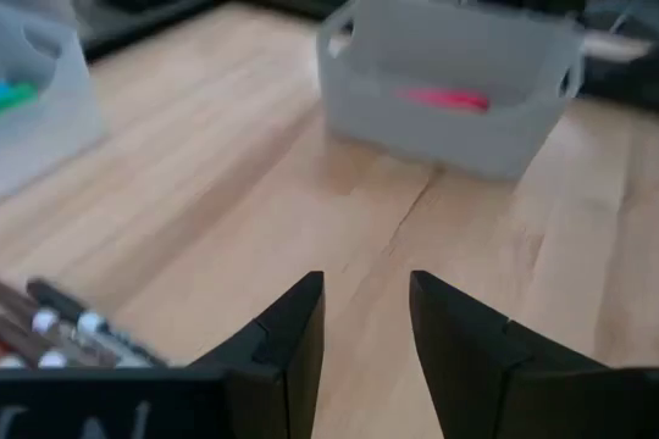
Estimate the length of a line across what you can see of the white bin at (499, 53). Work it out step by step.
True size: about 18.0 cm
Edge pixels: (319, 65), (566, 103)
Size in the image = sqrt((566 - 319)^2 + (103 - 65)^2) = 250 px
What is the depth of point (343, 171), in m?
0.324
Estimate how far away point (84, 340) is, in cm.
21.0
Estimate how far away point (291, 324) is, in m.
0.074
